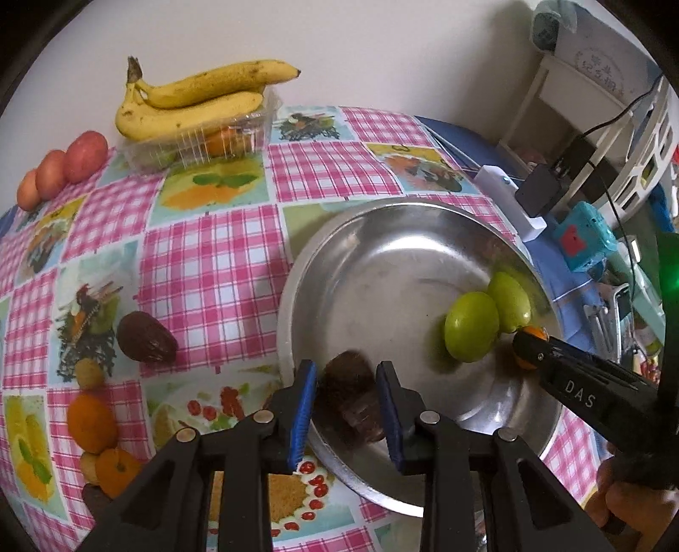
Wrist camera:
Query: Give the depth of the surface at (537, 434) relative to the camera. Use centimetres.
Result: 13.7 cm
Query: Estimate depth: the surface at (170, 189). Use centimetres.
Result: 20.5 cm
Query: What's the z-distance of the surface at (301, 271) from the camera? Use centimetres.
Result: 15.2 cm
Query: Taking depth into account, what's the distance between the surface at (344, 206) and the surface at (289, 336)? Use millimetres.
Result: 135 mm
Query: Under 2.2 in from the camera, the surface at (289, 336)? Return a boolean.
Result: false
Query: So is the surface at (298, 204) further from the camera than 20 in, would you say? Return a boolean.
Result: false
